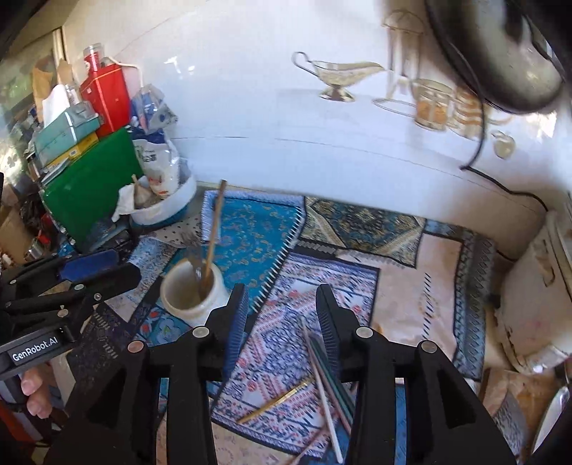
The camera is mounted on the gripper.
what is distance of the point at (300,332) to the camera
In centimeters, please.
30.9 cm

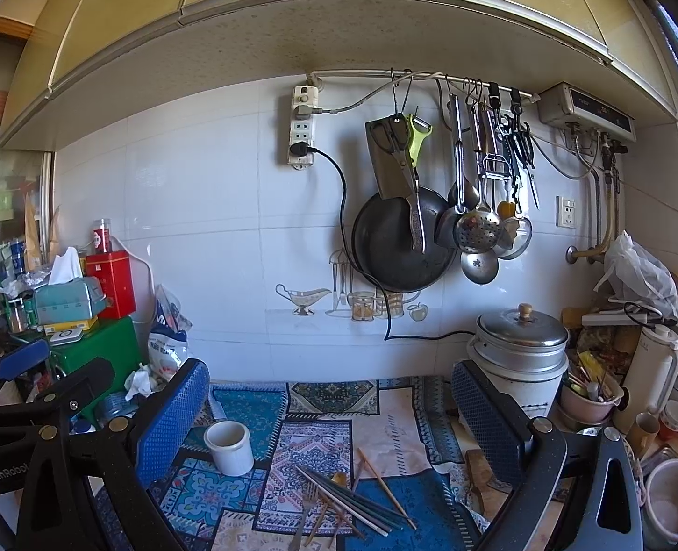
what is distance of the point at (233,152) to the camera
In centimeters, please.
62.6 cm

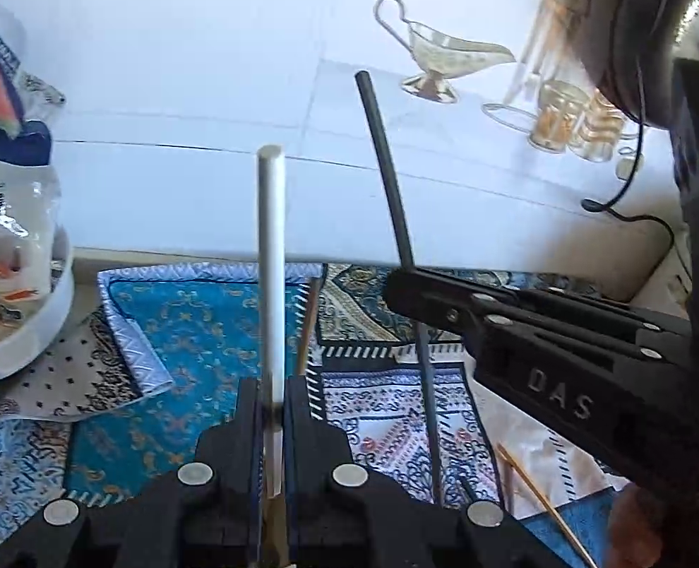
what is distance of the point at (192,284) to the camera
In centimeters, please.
43.1 cm

